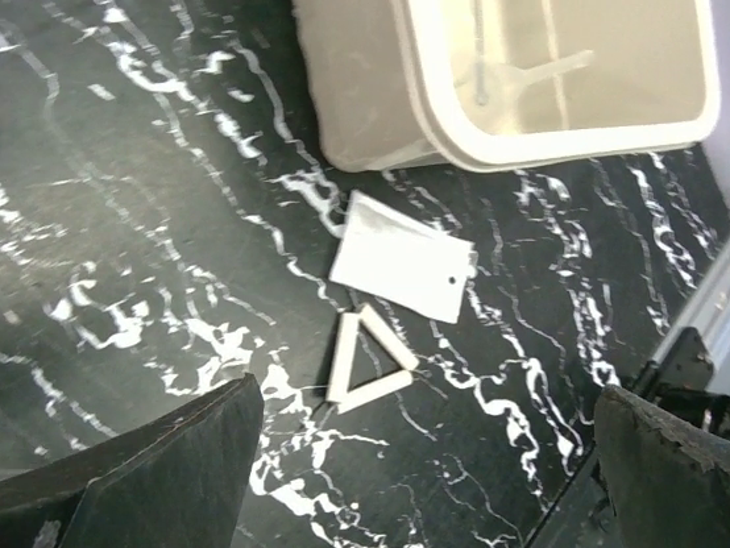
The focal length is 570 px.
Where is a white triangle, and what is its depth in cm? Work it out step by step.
Pixel: (366, 319)
Opposite edges: (343, 312), (379, 397)
Size in the image = √((379 − 343)² + (397 − 312)²) = 92 px
Physical size ≈ 5.9 cm
Depth = focal length × physical size ÷ size in the image = 570 × 5.9 ÷ 92 = 36.6 cm
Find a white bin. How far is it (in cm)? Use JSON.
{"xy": [413, 59], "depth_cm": 21.3}
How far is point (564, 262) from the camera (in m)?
0.472
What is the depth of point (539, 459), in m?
0.459
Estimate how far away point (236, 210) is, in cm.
31.5
